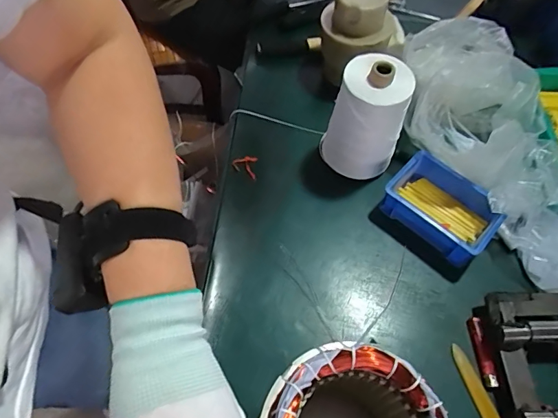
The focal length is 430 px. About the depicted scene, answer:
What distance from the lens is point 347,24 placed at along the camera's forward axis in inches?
24.92

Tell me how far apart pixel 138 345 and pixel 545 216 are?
545 millimetres

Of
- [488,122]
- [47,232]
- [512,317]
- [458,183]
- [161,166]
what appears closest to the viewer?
[161,166]

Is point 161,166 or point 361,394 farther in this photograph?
point 361,394

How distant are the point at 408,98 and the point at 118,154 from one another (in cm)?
36.0

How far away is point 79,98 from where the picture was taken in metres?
0.278

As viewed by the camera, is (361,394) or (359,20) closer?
(361,394)

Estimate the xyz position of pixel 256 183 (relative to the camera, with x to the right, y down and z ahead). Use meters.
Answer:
(-0.034, -0.039, 0.648)

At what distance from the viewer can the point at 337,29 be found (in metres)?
0.657

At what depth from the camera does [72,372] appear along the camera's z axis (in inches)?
22.91

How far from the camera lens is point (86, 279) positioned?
29.4 cm

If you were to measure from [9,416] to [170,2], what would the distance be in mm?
1035

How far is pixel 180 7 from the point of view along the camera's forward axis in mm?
1096

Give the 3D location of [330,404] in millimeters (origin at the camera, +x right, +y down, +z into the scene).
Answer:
(58, 219, 483)

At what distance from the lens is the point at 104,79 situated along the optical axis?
28.2 cm

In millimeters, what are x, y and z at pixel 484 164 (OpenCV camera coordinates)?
(267, -58, 559)

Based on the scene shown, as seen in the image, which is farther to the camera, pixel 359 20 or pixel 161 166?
pixel 359 20

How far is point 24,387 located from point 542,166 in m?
0.615

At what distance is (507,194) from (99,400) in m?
0.666

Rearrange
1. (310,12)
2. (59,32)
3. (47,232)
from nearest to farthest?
(59,32) < (47,232) < (310,12)

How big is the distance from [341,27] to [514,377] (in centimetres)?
52.0

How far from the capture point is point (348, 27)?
0.636m

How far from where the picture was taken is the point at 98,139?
0.930ft
